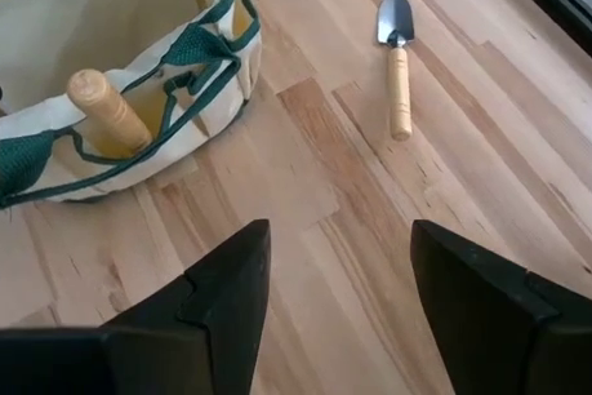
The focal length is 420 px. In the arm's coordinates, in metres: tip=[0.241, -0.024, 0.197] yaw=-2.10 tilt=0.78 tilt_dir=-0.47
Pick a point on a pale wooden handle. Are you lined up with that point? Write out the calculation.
Pale wooden handle: pixel (96, 97)
Where the gripper would land if lowered straight down: (338, 305)
Gap right in the picture ≈ -0.099 m
Gap up in the picture ≈ 0.064 m
Picture right, in the arm's axes = (cos(yaw), sin(yaw)) = (cos(-2.10), sin(-2.10)) = (-0.505, -0.863)
Picture up, in the arm's axes = (-sin(yaw), cos(yaw)) = (0.863, -0.505)
Move = gap right * picture right + gap up * picture up = -0.099 * (-0.505, -0.863) + 0.064 * (0.863, -0.505) = (0.105, 0.053) m
Goal = tip + move = (0.241, -0.024) + (0.105, 0.053) = (0.346, 0.029) m
Length of the move = sqrt(0.105^2 + 0.053^2) = 0.118 m
Lined up (within 0.02 m)? 0.118 >= 0.02, so no
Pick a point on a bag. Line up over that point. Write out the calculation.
Bag: pixel (26, 7)
Where the gripper would land if lowered straight down: (338, 305)
Gap right in the picture ≈ -0.207 m
Gap up in the picture ≈ 0.179 m
Picture right, in the arm's axes = (cos(yaw), sin(yaw)) = (cos(-2.10), sin(-2.10)) = (-0.505, -0.863)
Picture up, in the arm's axes = (-sin(yaw), cos(yaw)) = (0.863, -0.505)
Move = gap right * picture right + gap up * picture up = -0.207 * (-0.505, -0.863) + 0.179 * (0.863, -0.505) = (0.259, 0.088) m
Goal = tip + move = (0.241, -0.024) + (0.259, 0.088) = (0.500, 0.064) m
Length of the move = sqrt(0.259^2 + 0.088^2) = 0.274 m
Lined up already (within 0.02 m)? 0.274 >= 0.02, so no
